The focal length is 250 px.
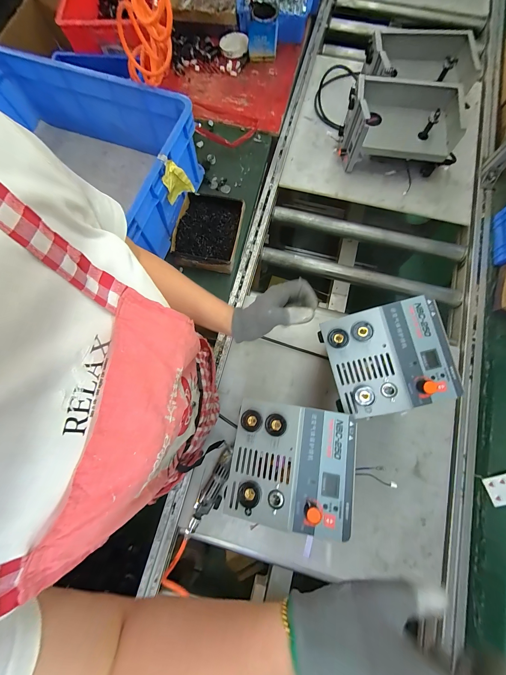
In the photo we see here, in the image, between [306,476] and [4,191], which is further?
[306,476]

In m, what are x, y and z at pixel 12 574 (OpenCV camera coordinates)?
(-0.151, 0.149, 0.159)

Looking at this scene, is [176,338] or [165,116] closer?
[176,338]

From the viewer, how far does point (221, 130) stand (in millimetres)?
849

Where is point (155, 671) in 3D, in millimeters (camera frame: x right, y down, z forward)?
(-84, 288, 219)

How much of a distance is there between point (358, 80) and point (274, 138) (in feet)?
0.89

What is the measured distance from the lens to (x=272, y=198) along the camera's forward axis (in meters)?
0.79

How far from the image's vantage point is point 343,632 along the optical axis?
0.656 ft

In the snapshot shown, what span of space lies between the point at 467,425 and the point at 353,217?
686mm

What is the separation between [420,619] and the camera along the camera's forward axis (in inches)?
7.83

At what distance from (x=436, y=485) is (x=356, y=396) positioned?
453 millimetres

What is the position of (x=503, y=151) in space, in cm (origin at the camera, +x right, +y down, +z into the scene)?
(71.6, -53.1, 72.8)

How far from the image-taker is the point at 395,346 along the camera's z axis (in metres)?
0.38

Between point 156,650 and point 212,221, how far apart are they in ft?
2.53

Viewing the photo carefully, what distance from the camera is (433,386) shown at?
350 millimetres

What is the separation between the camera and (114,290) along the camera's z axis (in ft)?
0.74

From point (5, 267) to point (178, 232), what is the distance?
58.1 centimetres

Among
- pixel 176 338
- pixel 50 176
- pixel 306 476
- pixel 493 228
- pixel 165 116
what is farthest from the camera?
pixel 493 228

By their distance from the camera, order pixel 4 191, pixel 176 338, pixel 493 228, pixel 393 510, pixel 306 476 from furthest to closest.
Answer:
pixel 493 228
pixel 393 510
pixel 306 476
pixel 176 338
pixel 4 191

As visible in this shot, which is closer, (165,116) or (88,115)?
(165,116)

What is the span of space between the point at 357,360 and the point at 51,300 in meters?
0.37

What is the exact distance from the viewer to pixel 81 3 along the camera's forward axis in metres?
0.99

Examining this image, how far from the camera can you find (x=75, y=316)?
0.20m
